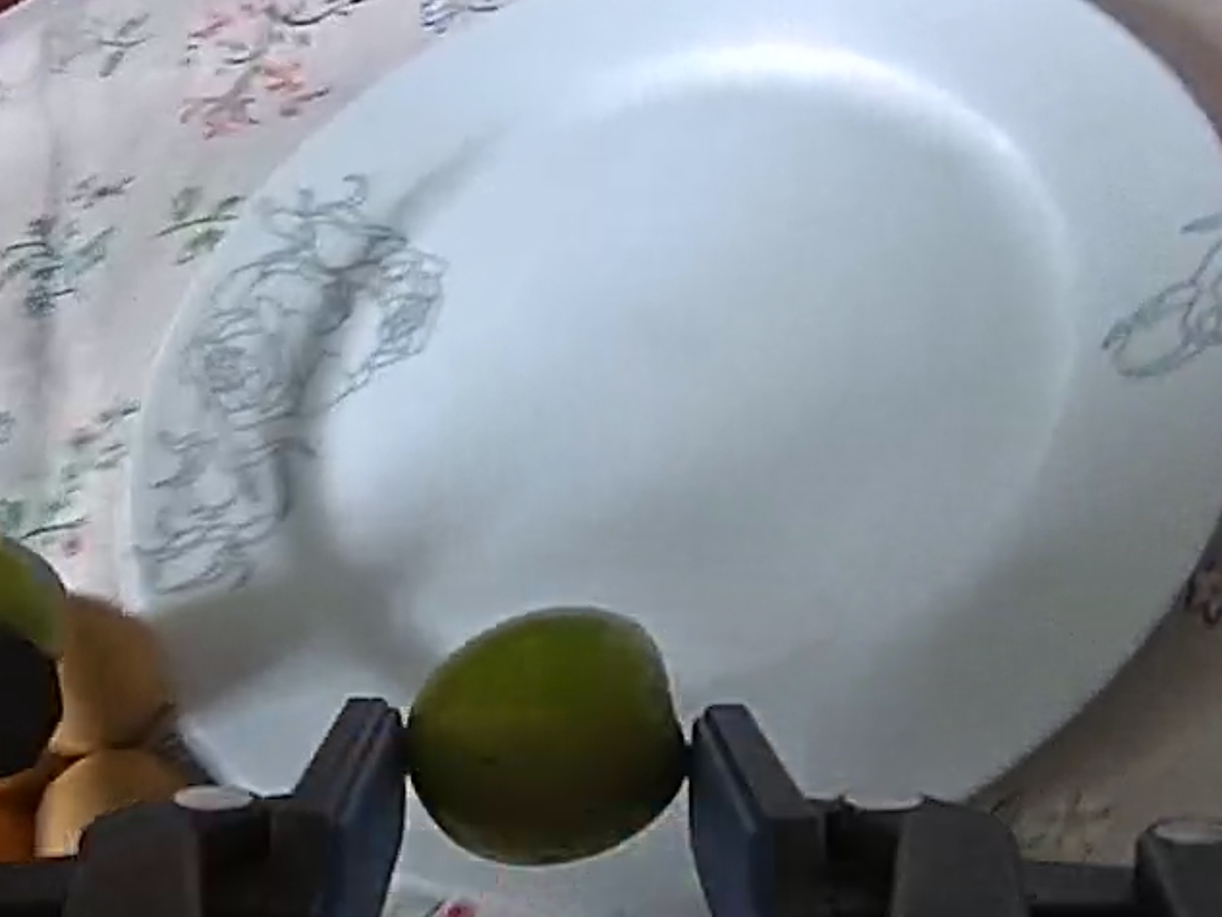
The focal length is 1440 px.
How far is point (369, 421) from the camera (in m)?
0.272
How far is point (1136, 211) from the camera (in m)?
0.224
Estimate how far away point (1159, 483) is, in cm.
19.3
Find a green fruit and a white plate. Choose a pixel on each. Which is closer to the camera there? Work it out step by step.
Green fruit: pixel (541, 742), depth ≈ 14.0 cm
White plate: pixel (809, 307), depth ≈ 24.9 cm
Depths: 14.0 < 24.9
Closer: green fruit
